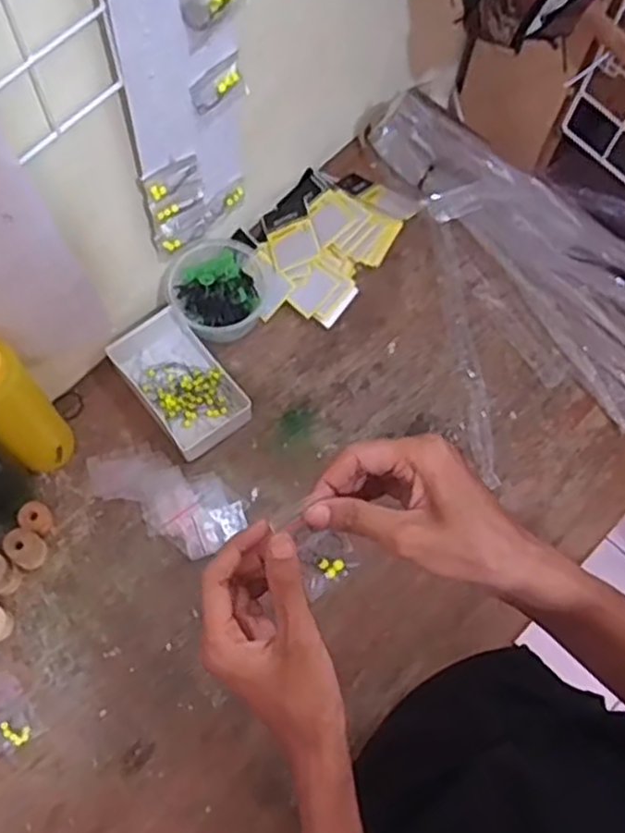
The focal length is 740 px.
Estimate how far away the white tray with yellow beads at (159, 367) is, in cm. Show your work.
Opposite edges: (139, 325), (225, 440)
Actual size ~ 14.7 cm
Apparent size = sqrt((225 - 139)**2 + (440 - 325)**2) = 144 px
Depth = focal length * actual size / apparent size = 740 * 14.7 / 144 = 75.5 cm
